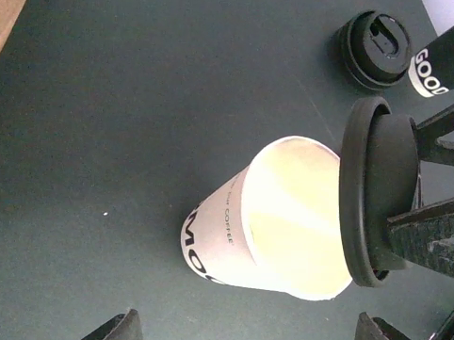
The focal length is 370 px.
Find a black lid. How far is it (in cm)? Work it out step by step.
Position in the image: (374, 40)
Edges: (355, 17), (397, 80)
Span in pixels = sqrt((397 - 355)^2 + (80 - 17)^2) = 76 px
True span ≈ 8.4 cm
Distance = focal length * true span / span in pixels = 370 * 8.4 / 76 = 40.9 cm
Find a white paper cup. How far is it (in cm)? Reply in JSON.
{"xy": [293, 196], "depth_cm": 19.5}
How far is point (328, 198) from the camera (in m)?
0.207
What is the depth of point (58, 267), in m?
0.227
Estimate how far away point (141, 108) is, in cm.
27.9
